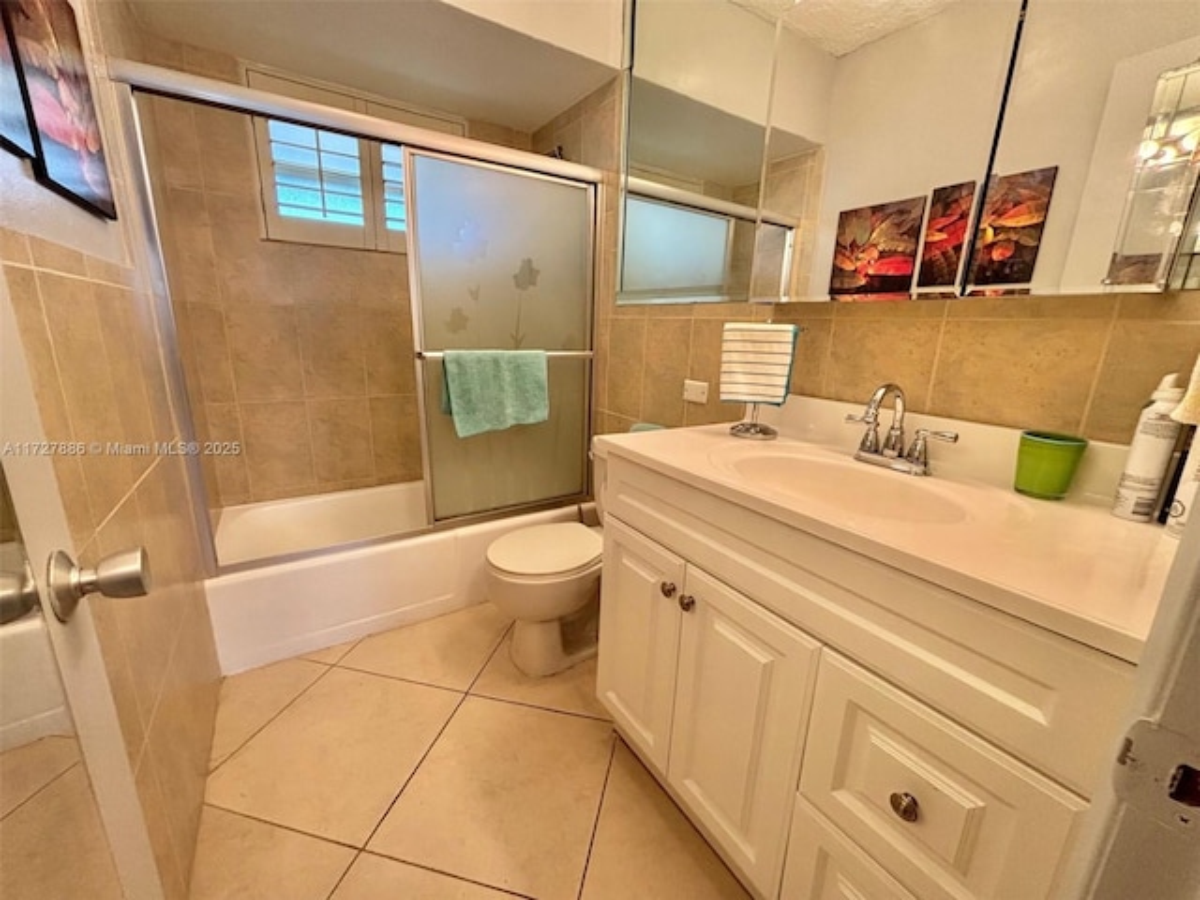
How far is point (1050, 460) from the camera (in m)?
0.88
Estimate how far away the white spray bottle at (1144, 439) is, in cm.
77.3
